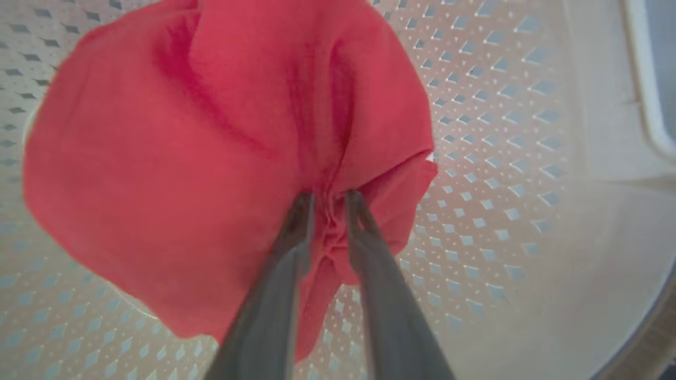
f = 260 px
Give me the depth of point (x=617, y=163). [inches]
3.8 inches
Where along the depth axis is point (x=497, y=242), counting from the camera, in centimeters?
14.5 centimeters
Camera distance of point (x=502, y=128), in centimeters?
14.5 centimeters
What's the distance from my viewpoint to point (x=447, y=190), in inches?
7.4 inches
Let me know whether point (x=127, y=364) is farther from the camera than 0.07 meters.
Yes
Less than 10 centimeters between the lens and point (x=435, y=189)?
No
